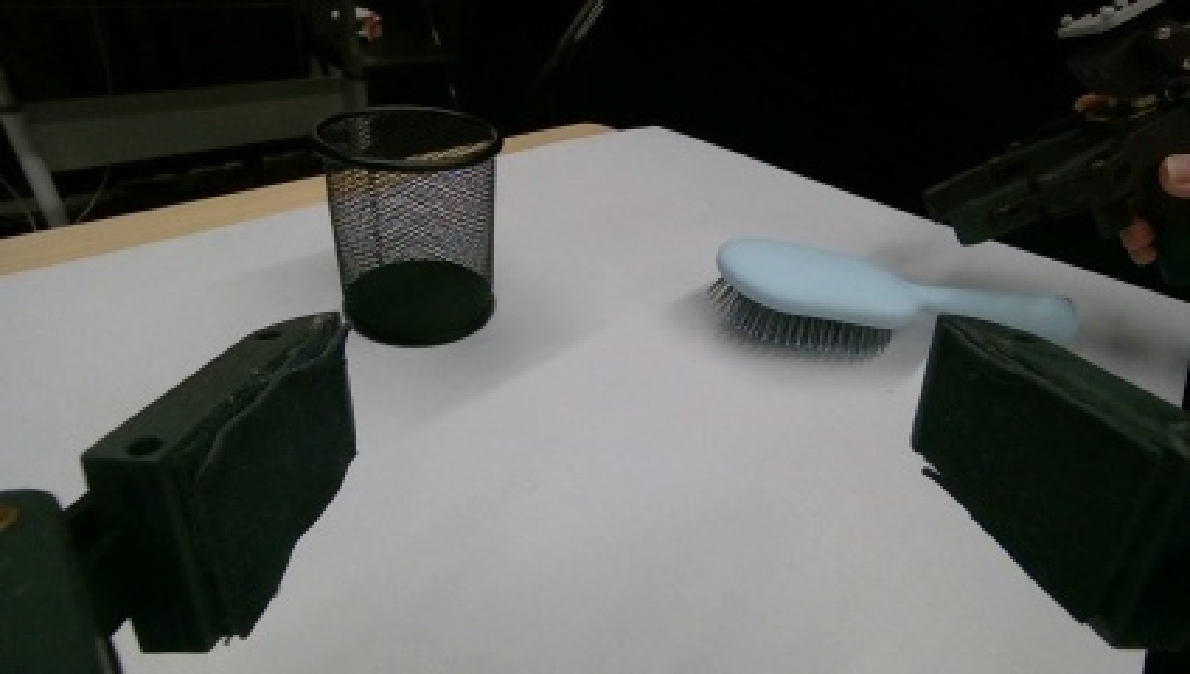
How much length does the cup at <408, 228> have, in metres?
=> 0.126 metres
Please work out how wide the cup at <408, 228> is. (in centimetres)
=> 7.5 centimetres
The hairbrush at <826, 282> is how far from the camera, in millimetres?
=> 340 millimetres
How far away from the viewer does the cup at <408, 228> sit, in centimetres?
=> 27.9 centimetres
